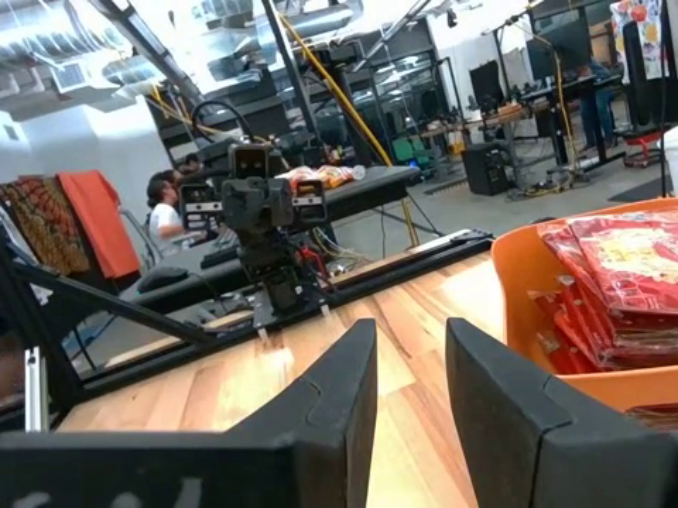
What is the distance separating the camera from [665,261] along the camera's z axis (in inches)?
11.44

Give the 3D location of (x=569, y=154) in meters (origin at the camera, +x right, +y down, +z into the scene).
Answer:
(2.096, -0.904, 4.005)

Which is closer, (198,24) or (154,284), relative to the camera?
(154,284)

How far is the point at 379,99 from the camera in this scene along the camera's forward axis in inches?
203.96

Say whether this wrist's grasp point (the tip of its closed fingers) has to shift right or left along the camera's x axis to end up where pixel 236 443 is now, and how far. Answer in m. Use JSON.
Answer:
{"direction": "left", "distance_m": 0.026}

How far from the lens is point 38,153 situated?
14.519ft

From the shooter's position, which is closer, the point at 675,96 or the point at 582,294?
the point at 582,294

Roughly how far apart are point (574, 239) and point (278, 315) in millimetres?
481

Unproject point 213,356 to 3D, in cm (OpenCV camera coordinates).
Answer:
(-19.1, 15.8, 71.8)

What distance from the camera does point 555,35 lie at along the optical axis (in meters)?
3.834

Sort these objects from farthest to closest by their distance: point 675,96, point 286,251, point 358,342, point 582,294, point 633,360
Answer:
point 675,96, point 286,251, point 582,294, point 633,360, point 358,342

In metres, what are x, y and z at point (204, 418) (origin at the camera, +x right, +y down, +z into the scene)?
(-0.155, 0.190, 0.539)

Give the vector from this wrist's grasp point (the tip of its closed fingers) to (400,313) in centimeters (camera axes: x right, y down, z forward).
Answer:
(6.9, 6.6, 53.6)

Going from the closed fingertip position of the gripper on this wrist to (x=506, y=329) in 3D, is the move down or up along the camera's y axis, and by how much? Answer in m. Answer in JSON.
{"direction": "down", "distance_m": 0.043}

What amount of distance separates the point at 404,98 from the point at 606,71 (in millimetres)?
2165

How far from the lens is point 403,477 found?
1.124ft

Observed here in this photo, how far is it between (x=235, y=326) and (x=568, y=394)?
74.3 centimetres

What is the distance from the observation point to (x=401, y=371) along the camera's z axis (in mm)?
495

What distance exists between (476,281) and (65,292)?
60.7 cm

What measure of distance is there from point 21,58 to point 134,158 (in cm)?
117.7

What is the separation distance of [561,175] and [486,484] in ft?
14.364

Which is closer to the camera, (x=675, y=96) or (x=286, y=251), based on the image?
(x=286, y=251)

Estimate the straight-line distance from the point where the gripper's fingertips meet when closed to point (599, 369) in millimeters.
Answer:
246

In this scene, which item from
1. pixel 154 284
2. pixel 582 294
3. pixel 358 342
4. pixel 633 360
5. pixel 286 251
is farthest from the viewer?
pixel 154 284

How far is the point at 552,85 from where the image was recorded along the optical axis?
3858mm

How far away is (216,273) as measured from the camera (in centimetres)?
100.1

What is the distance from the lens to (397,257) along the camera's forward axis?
0.859m
